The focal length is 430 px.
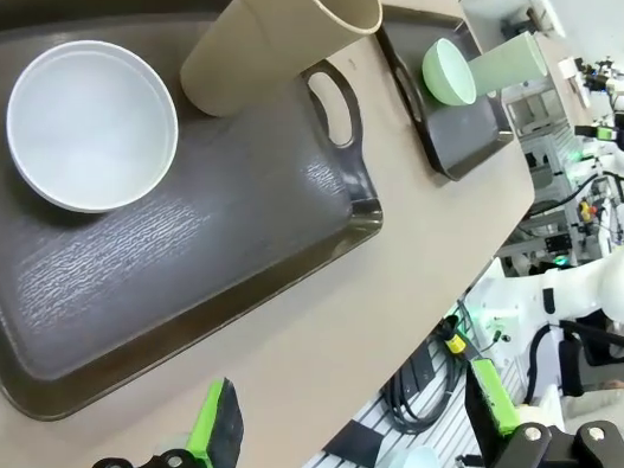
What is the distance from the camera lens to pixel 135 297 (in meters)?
0.297

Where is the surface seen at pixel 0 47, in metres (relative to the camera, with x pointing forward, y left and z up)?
(0.230, 0.225, 0.132)

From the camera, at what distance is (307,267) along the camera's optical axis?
44.3 centimetres

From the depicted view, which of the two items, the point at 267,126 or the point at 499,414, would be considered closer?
the point at 499,414

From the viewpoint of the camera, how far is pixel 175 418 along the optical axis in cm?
30.4

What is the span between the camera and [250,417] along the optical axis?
36.2 centimetres

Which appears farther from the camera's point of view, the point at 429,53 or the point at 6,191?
the point at 429,53

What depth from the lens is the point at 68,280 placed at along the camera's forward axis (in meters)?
0.257

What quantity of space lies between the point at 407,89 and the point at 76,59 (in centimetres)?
51.3

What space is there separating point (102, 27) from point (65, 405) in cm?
29.0

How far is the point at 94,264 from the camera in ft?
0.901

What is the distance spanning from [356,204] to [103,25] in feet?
1.175

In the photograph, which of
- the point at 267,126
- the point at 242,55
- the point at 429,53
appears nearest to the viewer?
the point at 242,55

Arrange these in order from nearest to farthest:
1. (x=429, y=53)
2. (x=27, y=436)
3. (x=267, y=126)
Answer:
(x=27, y=436), (x=267, y=126), (x=429, y=53)

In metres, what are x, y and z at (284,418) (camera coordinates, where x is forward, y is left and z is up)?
(0.391, 0.027, -0.179)

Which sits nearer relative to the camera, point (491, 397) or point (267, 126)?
point (491, 397)

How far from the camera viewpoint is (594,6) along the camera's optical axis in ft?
9.245

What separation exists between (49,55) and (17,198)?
0.100m

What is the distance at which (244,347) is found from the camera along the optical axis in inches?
14.62

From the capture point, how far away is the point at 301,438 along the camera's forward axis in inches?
15.84

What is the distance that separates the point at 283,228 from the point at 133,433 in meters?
0.242

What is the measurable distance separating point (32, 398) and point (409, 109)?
2.104 ft

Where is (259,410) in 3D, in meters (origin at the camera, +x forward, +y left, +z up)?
(0.372, 0.049, -0.162)
